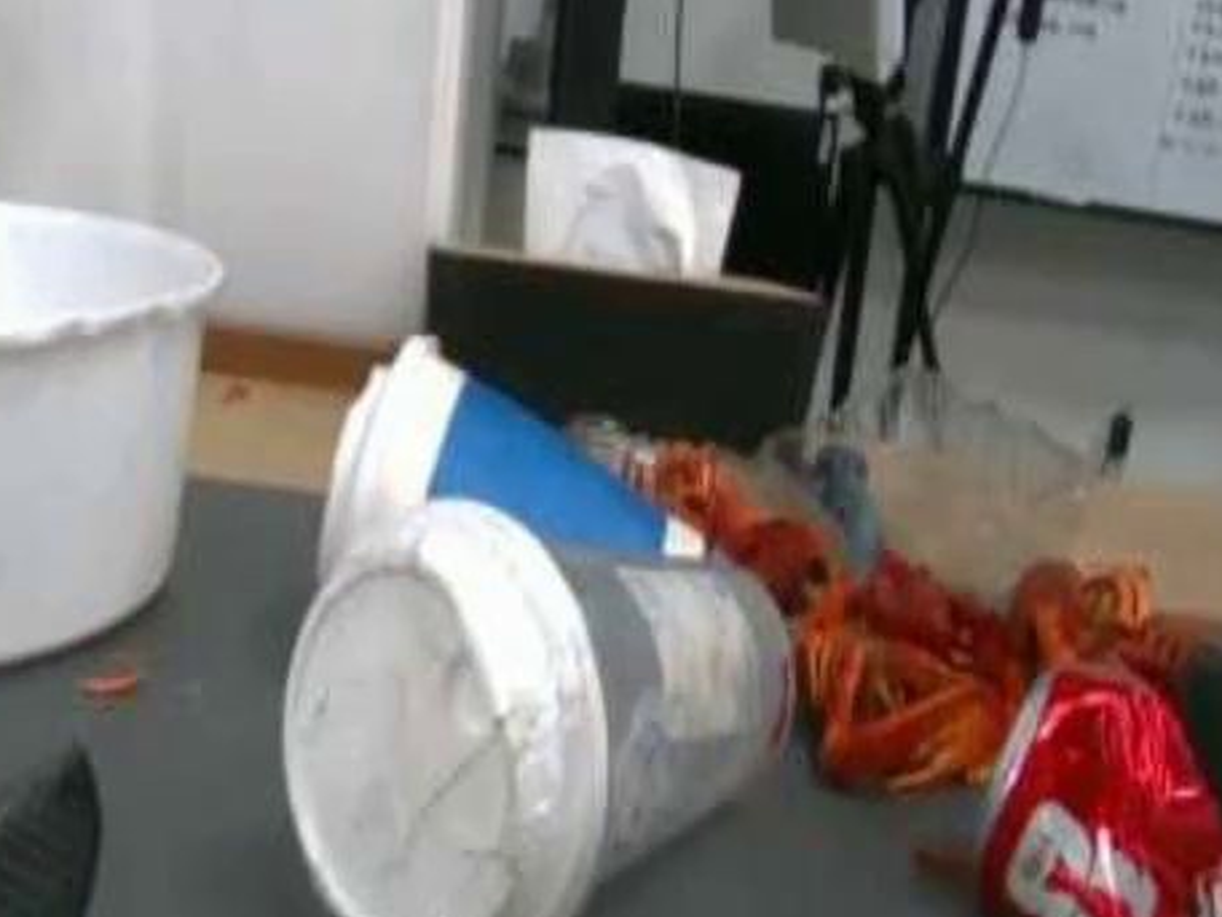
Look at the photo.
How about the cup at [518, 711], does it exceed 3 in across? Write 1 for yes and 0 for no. 1
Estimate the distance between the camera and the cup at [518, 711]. 11.2 in.
